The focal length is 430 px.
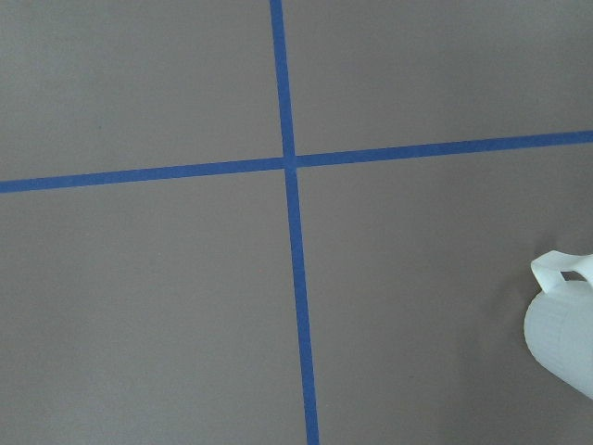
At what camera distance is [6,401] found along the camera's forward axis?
36.4 cm

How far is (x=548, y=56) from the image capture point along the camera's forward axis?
349 mm

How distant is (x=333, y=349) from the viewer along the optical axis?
0.35 metres

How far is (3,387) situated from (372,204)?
1.143 ft

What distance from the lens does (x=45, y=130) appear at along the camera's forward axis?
1.204 feet

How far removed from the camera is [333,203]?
0.35 meters

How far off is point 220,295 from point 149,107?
0.555ft

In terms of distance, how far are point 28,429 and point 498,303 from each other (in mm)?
406

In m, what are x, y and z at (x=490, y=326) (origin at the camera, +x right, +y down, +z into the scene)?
(0.156, 0.082, 0.347)

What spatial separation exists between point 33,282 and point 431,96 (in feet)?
1.21

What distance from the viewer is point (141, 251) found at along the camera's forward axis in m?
0.36

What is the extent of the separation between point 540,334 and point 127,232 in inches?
13.15

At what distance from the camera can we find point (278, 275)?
35.6 cm

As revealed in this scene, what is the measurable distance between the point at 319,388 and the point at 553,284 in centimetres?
19.8

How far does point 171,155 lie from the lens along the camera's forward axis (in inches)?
14.24

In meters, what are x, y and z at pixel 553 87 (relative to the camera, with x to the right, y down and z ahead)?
(0.208, -0.111, 0.348)

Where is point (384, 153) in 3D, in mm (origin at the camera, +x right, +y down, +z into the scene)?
(72, -59, 354)

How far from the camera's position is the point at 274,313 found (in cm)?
35.5
